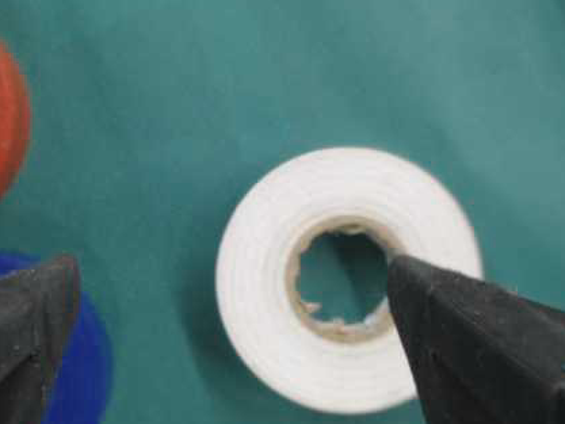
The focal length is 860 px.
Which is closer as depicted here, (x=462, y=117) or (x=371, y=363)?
(x=371, y=363)

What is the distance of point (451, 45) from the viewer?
0.277 m

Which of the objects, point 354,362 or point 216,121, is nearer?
point 354,362

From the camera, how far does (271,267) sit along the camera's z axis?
0.822 ft

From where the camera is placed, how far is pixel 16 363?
0.419 feet

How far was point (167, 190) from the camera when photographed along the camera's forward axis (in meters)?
0.269

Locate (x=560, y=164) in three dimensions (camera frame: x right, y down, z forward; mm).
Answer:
(87, -15, 276)

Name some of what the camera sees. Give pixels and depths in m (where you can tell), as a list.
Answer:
- blue roll [68,369]
- white tape [348,279]: 0.271 m

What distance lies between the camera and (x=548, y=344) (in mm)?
112

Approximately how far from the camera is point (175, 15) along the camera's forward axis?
272 millimetres

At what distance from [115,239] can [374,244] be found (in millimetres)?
81

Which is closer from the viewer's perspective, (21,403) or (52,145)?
(21,403)

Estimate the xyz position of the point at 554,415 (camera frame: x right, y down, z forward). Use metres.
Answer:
(0.031, 0.023, 0.100)

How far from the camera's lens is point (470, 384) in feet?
0.414

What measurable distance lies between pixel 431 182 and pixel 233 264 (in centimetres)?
6.3

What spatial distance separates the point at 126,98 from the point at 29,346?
14.8 centimetres

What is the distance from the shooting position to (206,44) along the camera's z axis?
272 mm

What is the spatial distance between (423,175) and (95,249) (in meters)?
0.102
